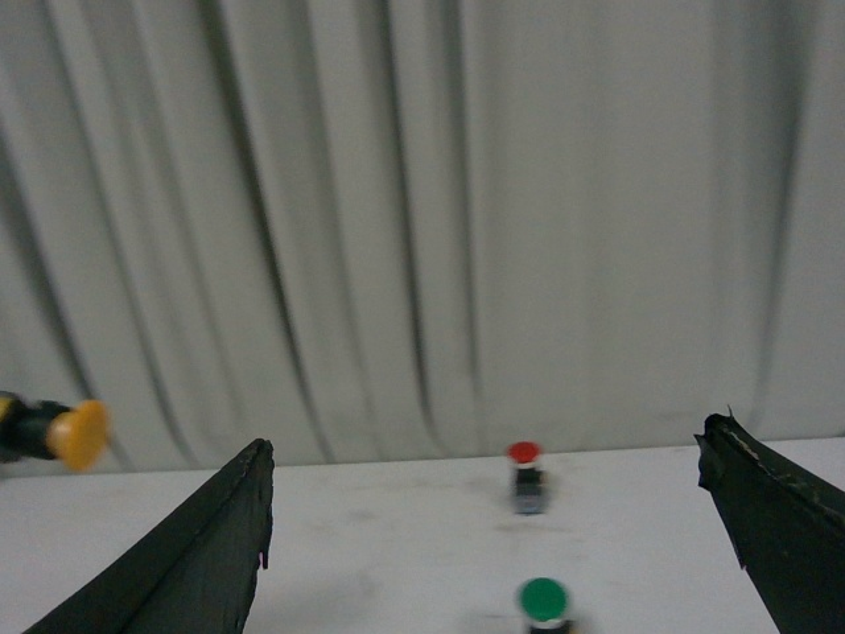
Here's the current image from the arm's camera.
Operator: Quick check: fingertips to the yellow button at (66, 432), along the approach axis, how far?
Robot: 13 cm ahead.
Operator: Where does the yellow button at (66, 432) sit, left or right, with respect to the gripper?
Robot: My answer: left.
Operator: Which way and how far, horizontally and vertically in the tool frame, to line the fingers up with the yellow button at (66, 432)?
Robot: Go 20 cm to the left and 12 cm down.
